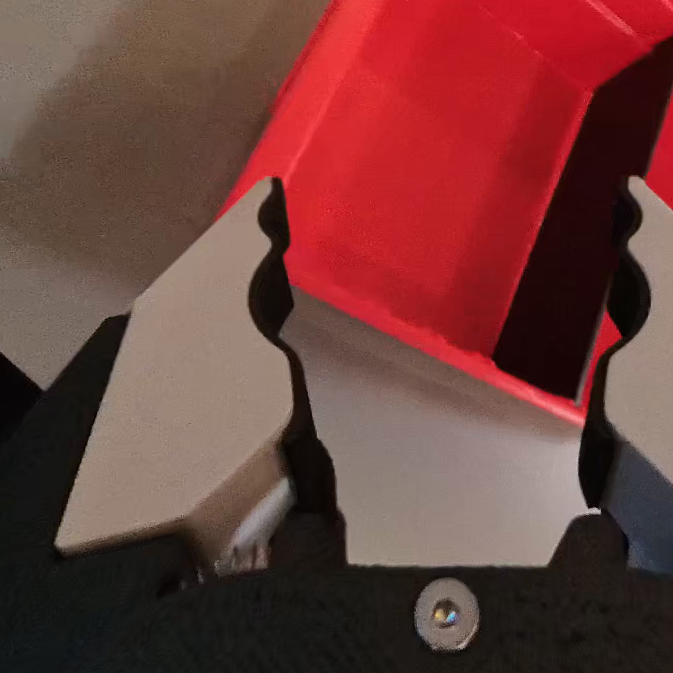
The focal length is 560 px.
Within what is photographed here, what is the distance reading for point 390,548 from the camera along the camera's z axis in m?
0.281

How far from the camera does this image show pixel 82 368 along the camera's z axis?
92mm

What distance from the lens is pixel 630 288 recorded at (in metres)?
0.092

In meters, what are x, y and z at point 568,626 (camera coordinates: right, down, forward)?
(0.021, 0.025, 0.052)

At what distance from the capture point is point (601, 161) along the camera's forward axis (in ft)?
0.837

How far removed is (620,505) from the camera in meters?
0.071

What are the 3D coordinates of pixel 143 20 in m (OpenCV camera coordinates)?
(-0.079, -0.135, 0.236)

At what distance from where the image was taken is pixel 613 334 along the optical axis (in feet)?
1.004

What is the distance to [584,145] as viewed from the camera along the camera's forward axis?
276 mm

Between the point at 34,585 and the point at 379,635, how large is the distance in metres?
0.036

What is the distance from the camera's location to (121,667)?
0.058m

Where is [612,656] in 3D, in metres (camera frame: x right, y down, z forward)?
(0.024, 0.027, 0.050)

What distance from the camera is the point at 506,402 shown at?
0.963ft
